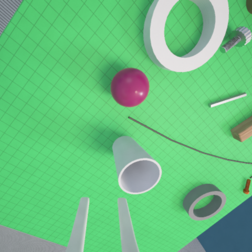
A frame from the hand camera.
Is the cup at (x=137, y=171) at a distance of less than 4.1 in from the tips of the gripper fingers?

no

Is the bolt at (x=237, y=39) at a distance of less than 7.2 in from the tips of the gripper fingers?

no

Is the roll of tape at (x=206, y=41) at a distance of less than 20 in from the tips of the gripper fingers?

yes

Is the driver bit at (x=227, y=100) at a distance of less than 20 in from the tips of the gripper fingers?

yes

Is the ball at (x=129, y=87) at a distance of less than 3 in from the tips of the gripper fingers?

no

